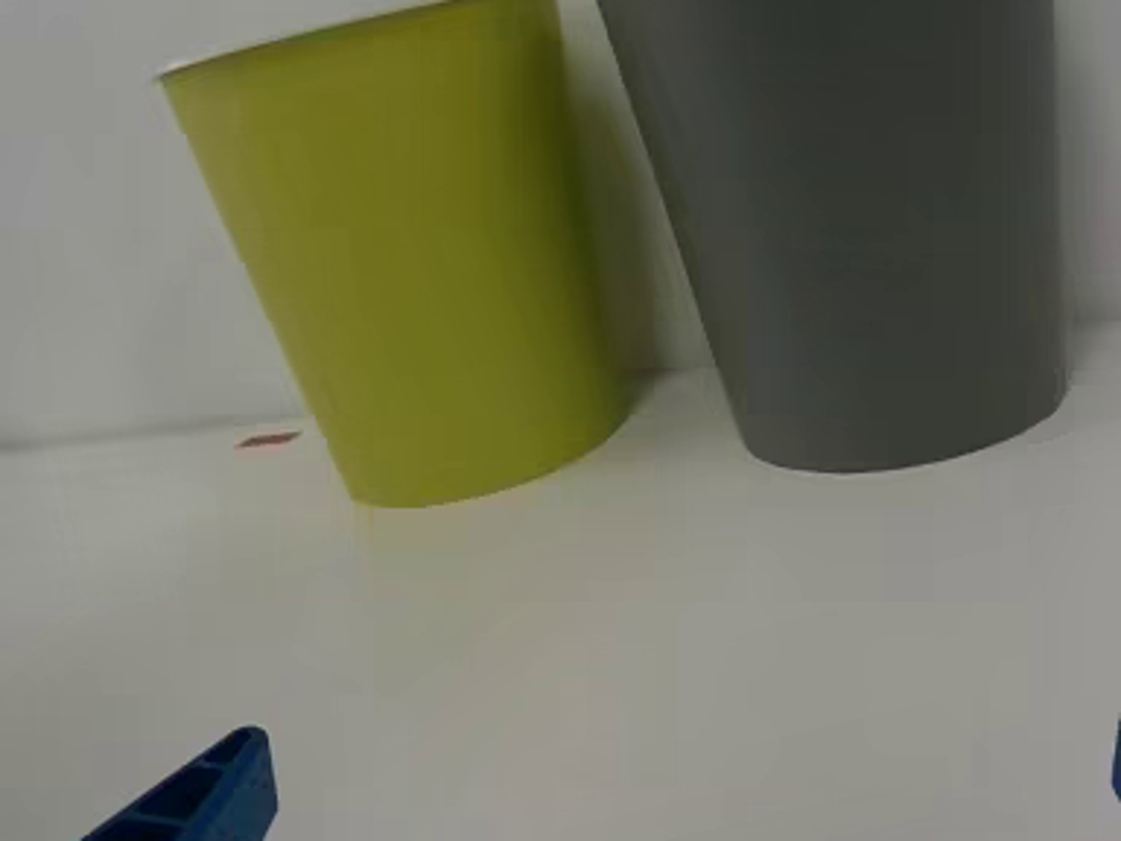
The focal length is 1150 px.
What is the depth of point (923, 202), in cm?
44.4
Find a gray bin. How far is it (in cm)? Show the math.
Pixel: (853, 153)
Edge pixels: (674, 221), (1055, 135)
Size in the image = sqrt((1055 - 674)**2 + (221 - 135)**2) = 391 px
True size ~ 16.2 cm
Distance from the camera = focal length * true size / size in the image = 1150 * 16.2 / 391 = 47.6 cm
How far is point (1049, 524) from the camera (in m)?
0.41
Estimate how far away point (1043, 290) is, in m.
0.49
